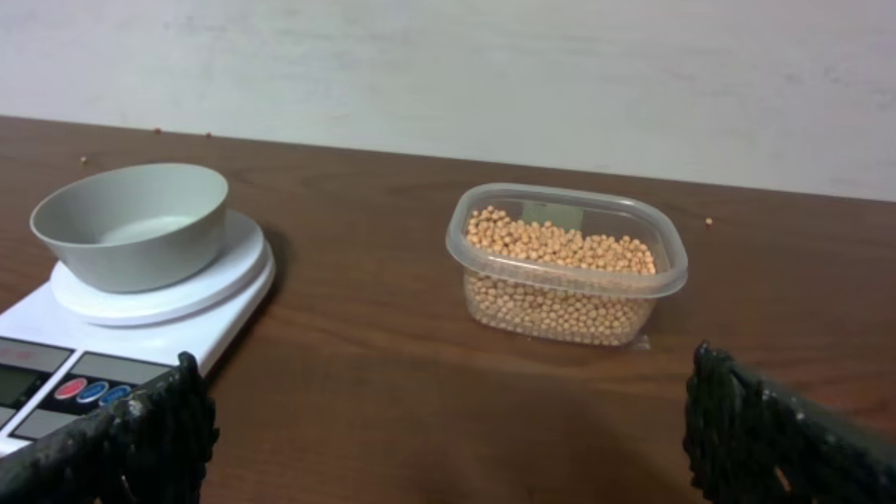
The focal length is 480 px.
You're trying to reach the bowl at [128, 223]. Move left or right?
I'd say left.
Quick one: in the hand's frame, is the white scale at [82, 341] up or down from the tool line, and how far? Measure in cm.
Shift 11.2 cm down.
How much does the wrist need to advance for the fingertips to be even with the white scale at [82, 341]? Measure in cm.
The white scale at [82, 341] is 16.8 cm ahead.
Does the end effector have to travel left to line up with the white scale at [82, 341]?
yes
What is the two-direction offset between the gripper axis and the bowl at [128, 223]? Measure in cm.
It's 24.3 cm left and 7.6 cm down in the gripper's frame.
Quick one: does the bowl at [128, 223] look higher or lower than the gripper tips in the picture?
In the picture, the bowl at [128, 223] appears higher than the gripper tips.
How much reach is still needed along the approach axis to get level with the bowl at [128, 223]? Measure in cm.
I'd say 26.6 cm.
